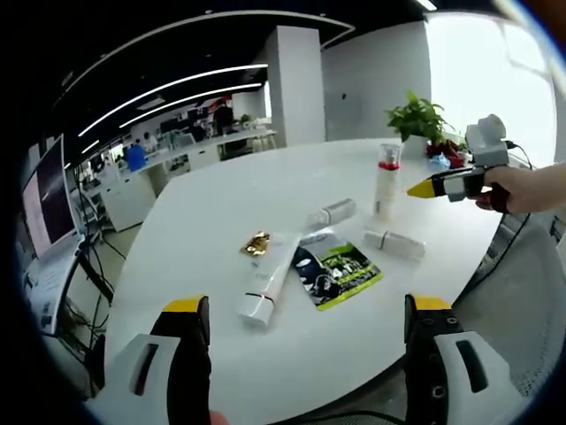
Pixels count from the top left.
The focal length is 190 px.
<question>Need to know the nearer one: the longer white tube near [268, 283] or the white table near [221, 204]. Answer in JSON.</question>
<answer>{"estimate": "longer white tube"}</answer>
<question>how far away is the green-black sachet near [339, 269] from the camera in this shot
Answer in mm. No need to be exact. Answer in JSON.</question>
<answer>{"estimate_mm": 290}</answer>
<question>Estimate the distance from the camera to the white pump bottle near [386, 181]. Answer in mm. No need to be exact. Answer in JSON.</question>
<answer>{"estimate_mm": 352}</answer>
